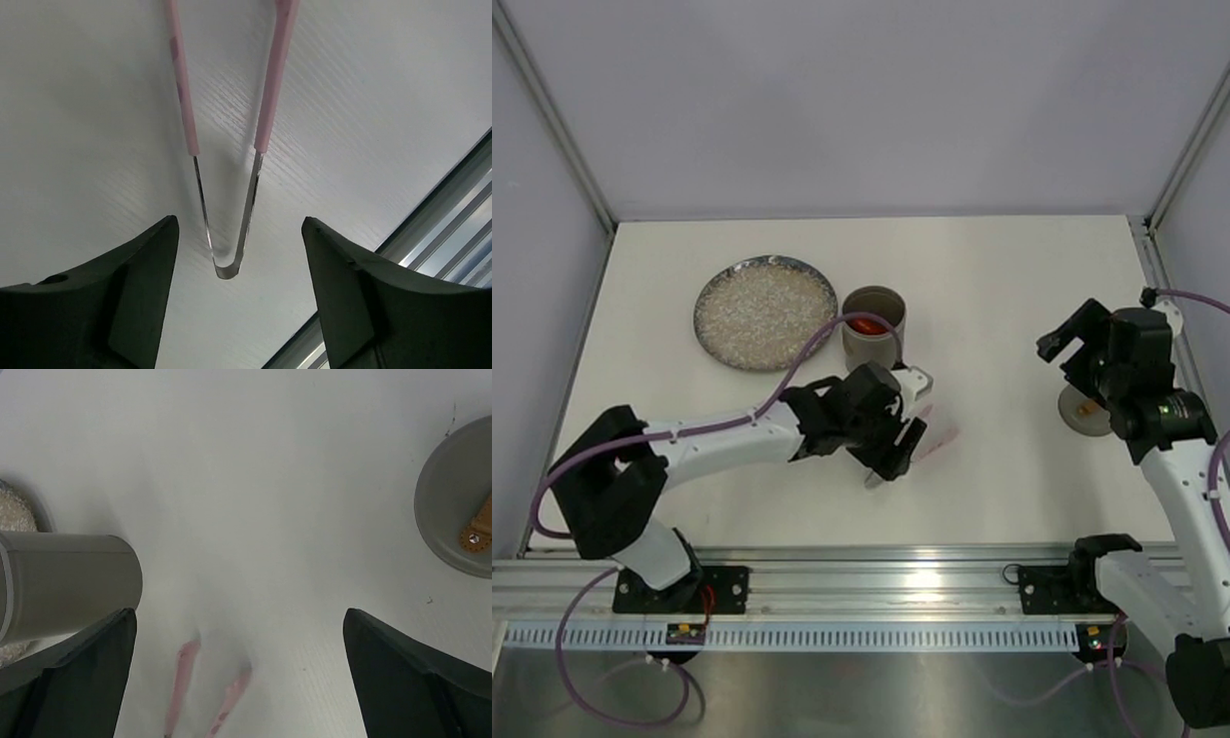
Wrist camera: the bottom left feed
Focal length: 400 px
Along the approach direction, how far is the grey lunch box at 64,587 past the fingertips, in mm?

137

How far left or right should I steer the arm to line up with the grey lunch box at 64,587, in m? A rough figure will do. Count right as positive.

-0.16

